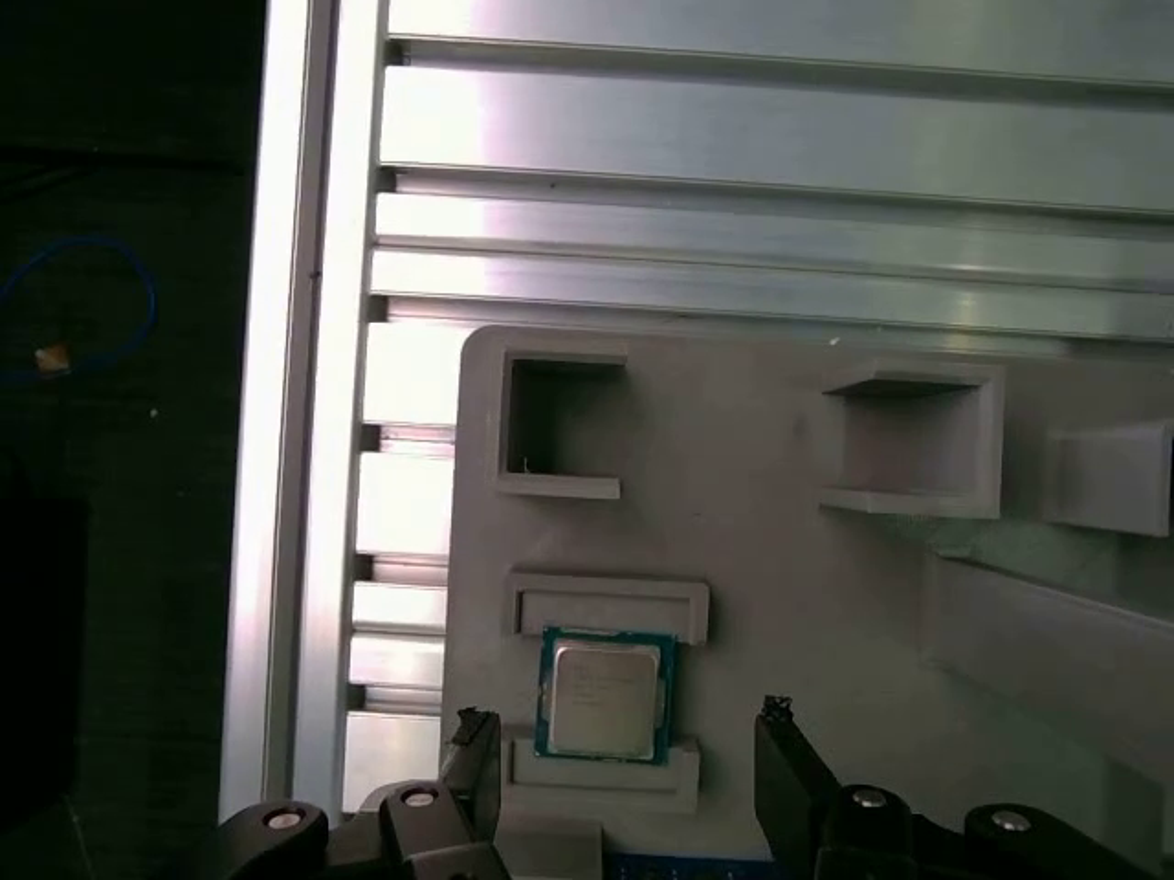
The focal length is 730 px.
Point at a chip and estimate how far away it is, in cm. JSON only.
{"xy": [606, 682], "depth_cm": 20.1}
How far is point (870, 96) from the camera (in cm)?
22.4
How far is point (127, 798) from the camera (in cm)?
106.6
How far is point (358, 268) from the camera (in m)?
0.22
